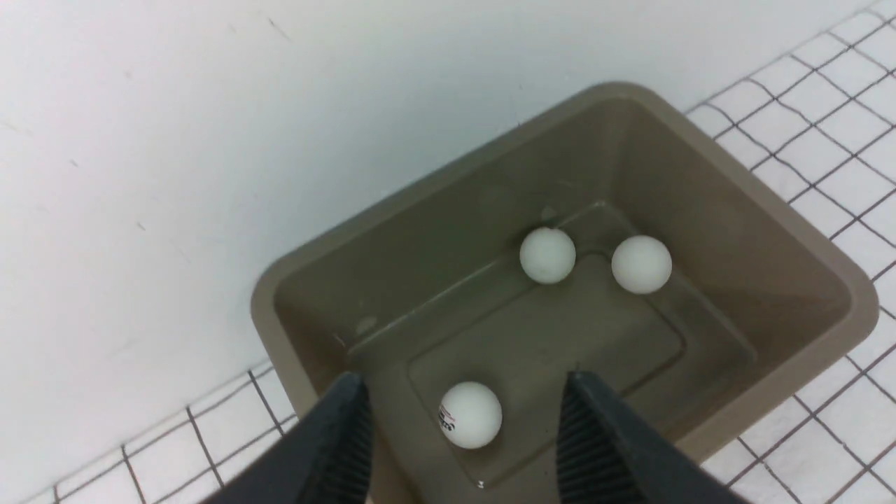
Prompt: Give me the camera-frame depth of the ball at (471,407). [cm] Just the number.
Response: 38.2

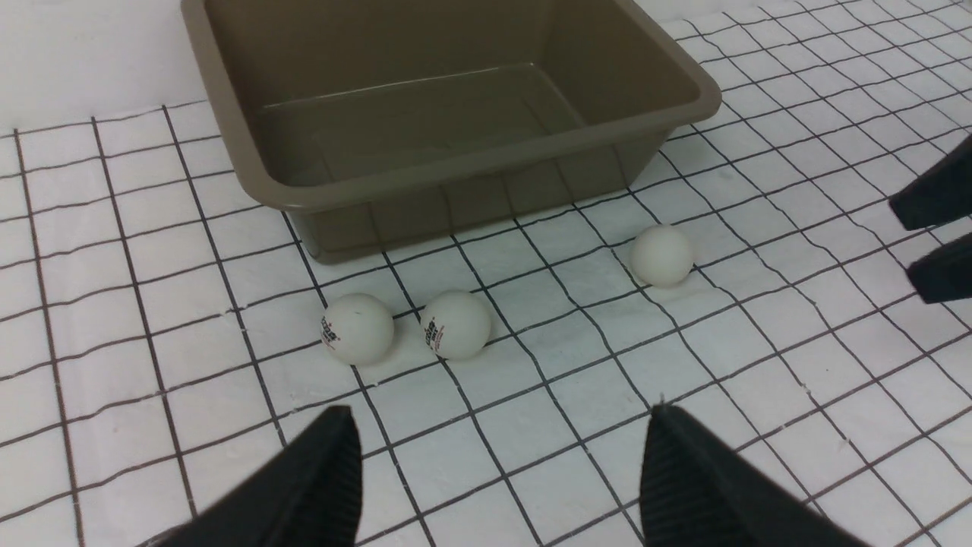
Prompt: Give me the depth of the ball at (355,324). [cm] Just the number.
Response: 36.6

